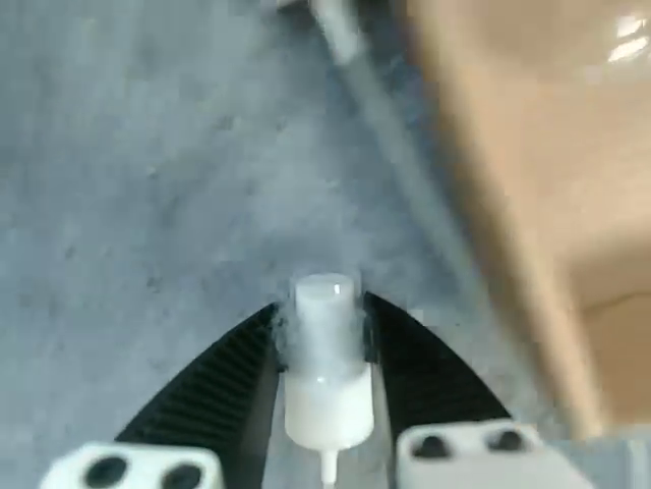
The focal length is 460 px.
<question>From where this photo was taken, how far away is point (x=138, y=35)? A rough figure will do.</question>
<answer>0.10 m.</answer>
<question>Estimate the camera's range to point (x=578, y=433). A rough figure will do.</question>
<answer>0.08 m.</answer>
<question>From the camera, how far is point (x=136, y=86)? A rough figure will do.</question>
<answer>0.11 m.</answer>
<question>Which one's further back, point (x=644, y=294) or point (x=480, y=456)?</question>
<answer>Point (x=644, y=294).</answer>
<question>Point (x=576, y=272) — depth? A rough figure will do.</question>
<answer>0.11 m.</answer>
